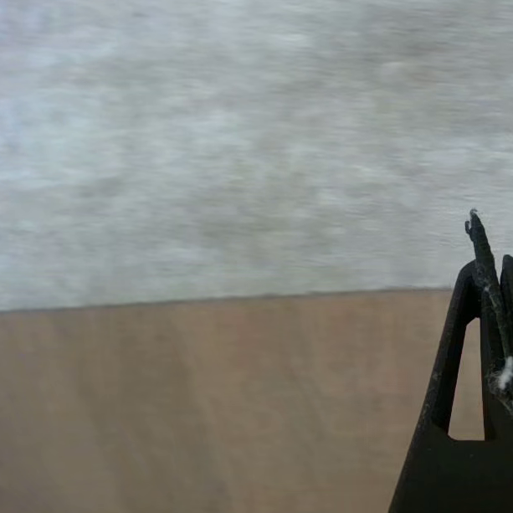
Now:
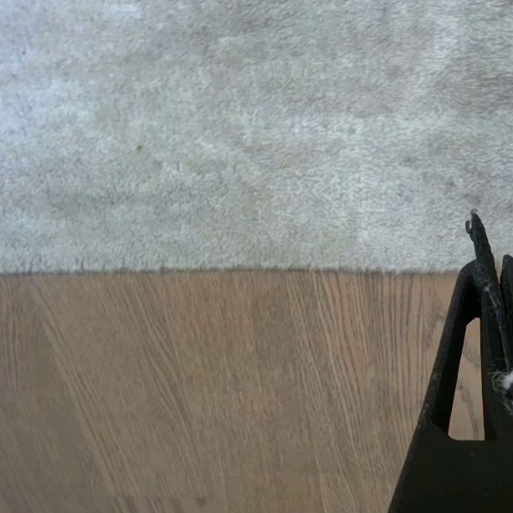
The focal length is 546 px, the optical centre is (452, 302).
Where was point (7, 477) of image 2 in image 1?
[137, 502]
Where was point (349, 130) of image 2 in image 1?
[512, 149]
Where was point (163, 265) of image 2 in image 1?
[311, 289]
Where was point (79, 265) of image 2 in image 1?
[227, 292]
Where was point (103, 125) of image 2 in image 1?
[261, 154]
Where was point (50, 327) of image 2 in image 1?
[191, 354]
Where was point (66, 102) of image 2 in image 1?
[227, 132]
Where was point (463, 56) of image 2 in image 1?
out of view
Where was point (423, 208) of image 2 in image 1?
out of view
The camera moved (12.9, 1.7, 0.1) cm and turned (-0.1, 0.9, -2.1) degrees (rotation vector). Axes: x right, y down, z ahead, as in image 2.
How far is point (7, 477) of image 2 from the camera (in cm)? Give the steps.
In image 1: (137, 502)
Lens distortion: too large to triangulate
Estimated depth: about 62.2 cm
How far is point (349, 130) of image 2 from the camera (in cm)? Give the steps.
In image 1: (512, 149)
Lens distortion: small
With the camera's turn undone = (512, 149) rotated by (0.1, -0.9, 2.1) degrees = (509, 150)
Shift in x = 509 - 349 = 160 px
Pixels from centre = 509 - 452 = 57 px
Depth = (focal length * move right - pixels from centre * move ahead) / shift = (546 * 12.9 - 57 * 0.1) / 160 = (7043.4 - 5.7) / 160 = 7037.7 / 160 = 44.0 cm
